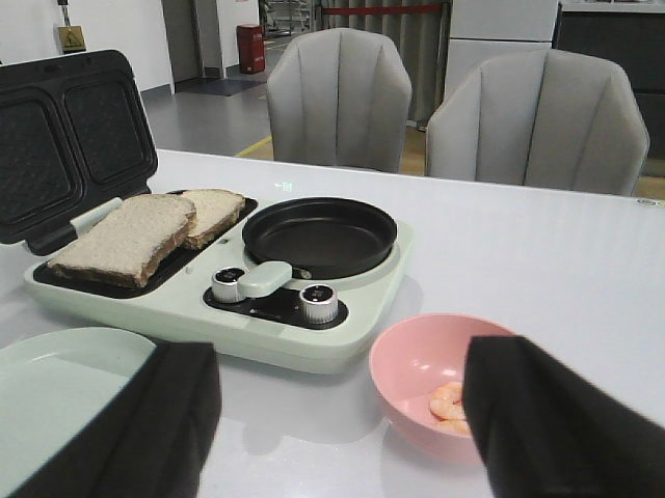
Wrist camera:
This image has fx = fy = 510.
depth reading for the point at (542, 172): 1253 millimeters
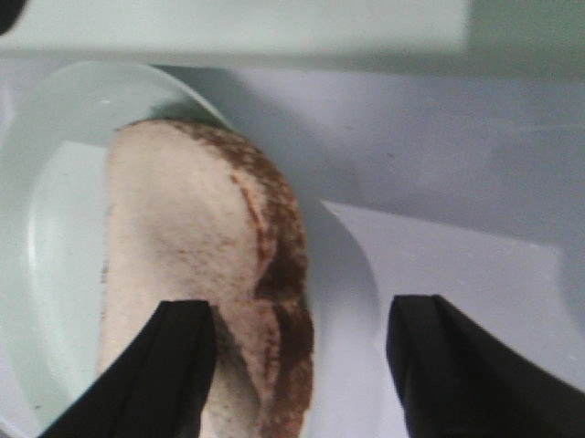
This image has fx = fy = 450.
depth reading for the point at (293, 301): 115 millimeters
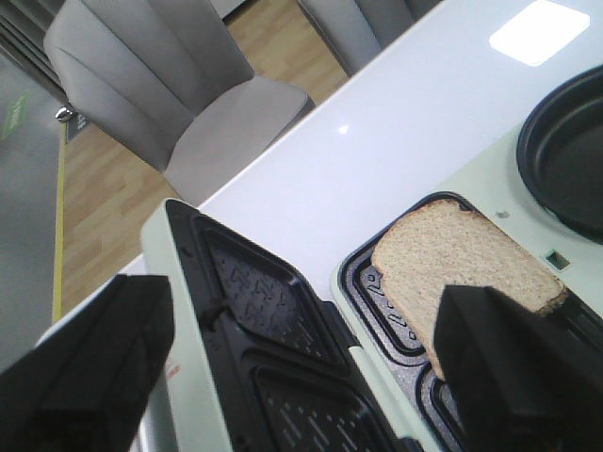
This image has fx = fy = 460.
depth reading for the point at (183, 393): 211 millimeters
